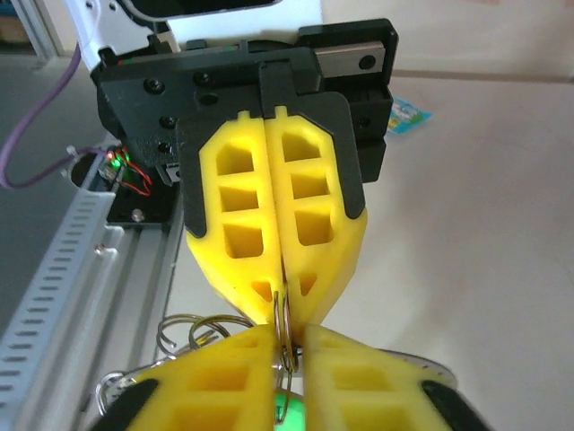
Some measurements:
**Say which is more distant from the camera: pixel (143, 85) or pixel (30, 37).
[A] pixel (30, 37)
[B] pixel (143, 85)**
[A] pixel (30, 37)

**quick q: pixel (509, 321) under 10 cm from the cam?
[A] Yes
[B] No**
[B] No

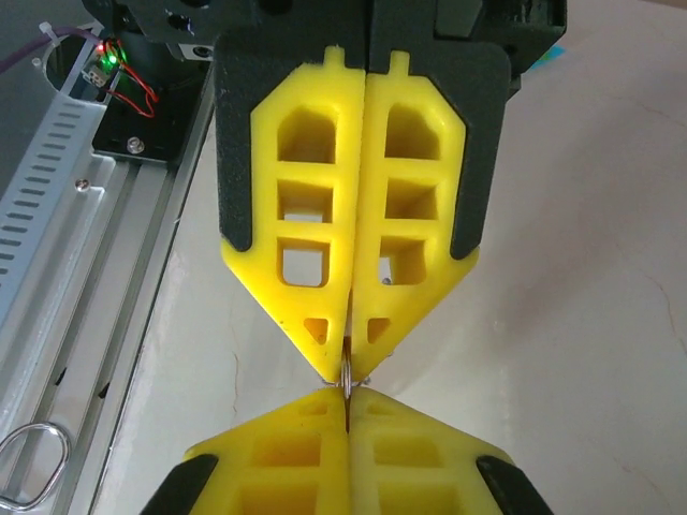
**Say which is more distant from the camera: pixel (598, 220) or pixel (281, 388).
[A] pixel (598, 220)
[B] pixel (281, 388)**
[A] pixel (598, 220)

**quick q: pixel (129, 226) under 80 cm from the cam?
[A] No
[B] Yes**
[B] Yes

